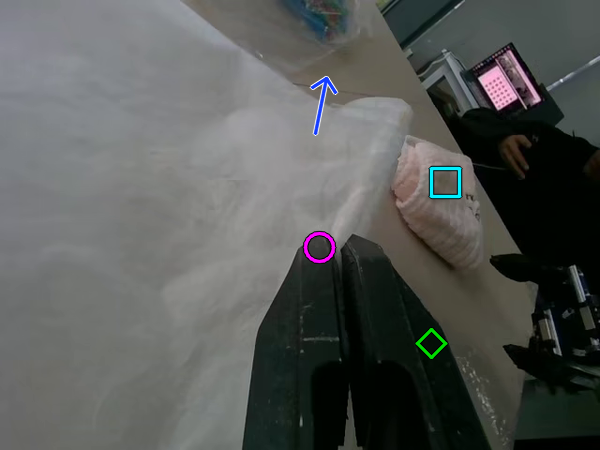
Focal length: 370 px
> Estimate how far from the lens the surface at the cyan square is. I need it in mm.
approximately 370 millimetres
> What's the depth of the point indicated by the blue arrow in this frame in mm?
approximately 381 millimetres
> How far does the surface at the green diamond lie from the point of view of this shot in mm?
approximately 61 millimetres
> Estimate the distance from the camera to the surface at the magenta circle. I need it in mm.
approximately 83 millimetres
